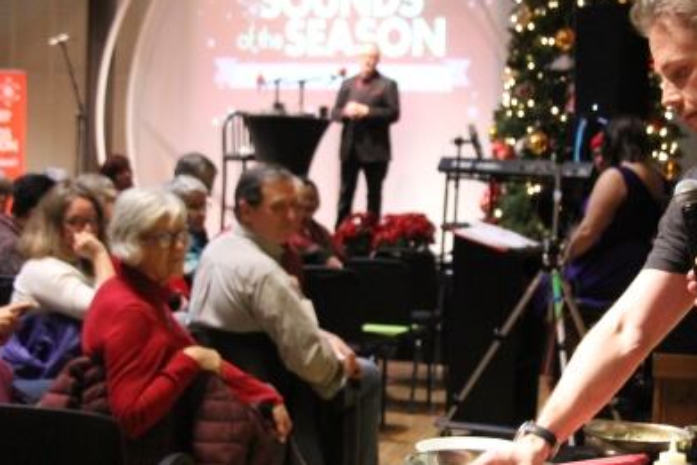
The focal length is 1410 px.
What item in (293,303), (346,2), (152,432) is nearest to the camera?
(152,432)

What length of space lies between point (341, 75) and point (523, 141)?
204cm

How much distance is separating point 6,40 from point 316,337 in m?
10.7

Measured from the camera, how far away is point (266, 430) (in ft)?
12.8

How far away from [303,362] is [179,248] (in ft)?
2.53

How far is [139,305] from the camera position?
12.2 feet

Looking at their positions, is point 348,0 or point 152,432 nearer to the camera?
point 152,432

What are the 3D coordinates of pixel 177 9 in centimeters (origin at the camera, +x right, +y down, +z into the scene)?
(-162, -212, 1355)

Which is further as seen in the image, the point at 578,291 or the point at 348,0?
the point at 348,0

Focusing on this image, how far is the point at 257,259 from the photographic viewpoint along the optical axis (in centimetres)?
442

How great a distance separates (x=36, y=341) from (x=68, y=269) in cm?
26

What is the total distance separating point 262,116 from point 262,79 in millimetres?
2894

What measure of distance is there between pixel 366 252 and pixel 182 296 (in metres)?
4.32

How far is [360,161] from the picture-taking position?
11509 mm

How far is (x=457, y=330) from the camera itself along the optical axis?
6755mm

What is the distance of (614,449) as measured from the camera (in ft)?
7.39

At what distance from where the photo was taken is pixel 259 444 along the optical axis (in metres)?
3.77

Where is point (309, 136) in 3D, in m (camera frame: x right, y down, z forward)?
(-0.27, -0.68, 9.93)

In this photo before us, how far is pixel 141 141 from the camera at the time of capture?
13.7m

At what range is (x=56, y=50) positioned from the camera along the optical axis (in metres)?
14.3

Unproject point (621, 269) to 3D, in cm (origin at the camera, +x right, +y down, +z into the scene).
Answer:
(116, 16, 592)

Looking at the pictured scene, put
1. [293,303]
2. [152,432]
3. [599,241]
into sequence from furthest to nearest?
[599,241]
[293,303]
[152,432]

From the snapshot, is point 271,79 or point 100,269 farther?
point 271,79
